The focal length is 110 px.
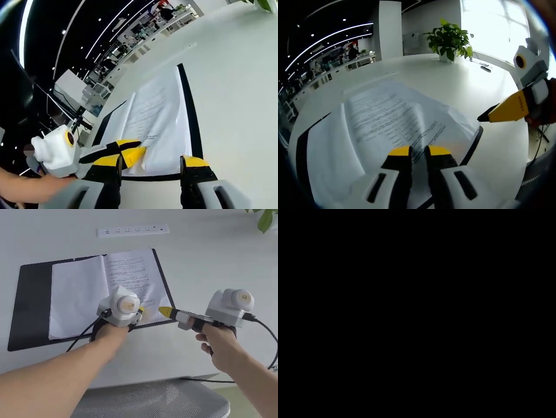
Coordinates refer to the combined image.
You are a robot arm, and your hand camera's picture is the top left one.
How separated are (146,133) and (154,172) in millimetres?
90

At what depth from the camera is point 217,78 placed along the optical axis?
175mm

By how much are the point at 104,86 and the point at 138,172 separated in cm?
330.3

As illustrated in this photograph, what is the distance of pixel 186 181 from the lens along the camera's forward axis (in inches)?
2.44

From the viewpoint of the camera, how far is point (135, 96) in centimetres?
40.3

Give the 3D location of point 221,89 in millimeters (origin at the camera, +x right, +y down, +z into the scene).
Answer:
(140, -27, 156)

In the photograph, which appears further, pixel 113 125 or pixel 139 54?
pixel 139 54

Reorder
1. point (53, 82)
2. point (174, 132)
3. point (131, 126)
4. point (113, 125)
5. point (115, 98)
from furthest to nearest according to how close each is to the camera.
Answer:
point (53, 82)
point (115, 98)
point (113, 125)
point (131, 126)
point (174, 132)

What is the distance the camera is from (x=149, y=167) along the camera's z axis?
0.532ft

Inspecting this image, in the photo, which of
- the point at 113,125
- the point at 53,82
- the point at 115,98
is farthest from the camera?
the point at 53,82

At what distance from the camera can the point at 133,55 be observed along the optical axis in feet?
10.031

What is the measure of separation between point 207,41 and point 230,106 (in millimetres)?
293

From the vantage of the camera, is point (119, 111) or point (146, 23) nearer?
point (119, 111)

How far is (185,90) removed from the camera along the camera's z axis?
226 mm

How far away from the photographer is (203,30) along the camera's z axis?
1.258 ft

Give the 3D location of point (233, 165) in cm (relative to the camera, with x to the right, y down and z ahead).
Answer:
(10.4, 6.8, 7.8)

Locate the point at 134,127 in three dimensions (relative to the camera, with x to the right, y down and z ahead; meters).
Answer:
(-0.012, 0.056, 0.275)

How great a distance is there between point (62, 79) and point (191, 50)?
5022 millimetres

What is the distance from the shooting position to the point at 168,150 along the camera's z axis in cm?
15.4

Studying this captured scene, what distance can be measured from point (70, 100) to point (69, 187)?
4.856 metres

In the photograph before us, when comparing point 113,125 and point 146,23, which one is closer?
point 113,125

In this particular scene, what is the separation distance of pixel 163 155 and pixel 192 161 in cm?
7.7

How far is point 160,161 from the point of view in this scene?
15.3 centimetres
